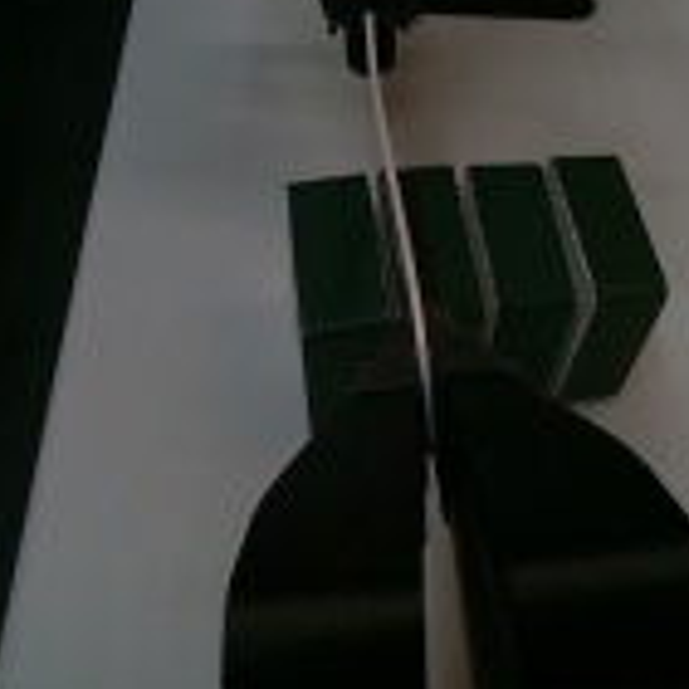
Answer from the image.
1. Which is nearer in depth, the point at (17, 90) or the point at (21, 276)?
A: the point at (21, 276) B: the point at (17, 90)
A
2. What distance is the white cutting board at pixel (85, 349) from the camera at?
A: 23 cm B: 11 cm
A
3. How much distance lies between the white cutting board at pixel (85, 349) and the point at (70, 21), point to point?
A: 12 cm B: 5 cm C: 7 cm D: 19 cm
A
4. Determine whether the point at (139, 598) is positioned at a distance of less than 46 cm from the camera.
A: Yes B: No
A
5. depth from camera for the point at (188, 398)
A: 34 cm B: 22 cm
B
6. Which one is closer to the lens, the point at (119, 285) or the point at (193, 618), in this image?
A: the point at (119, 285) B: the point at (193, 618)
B
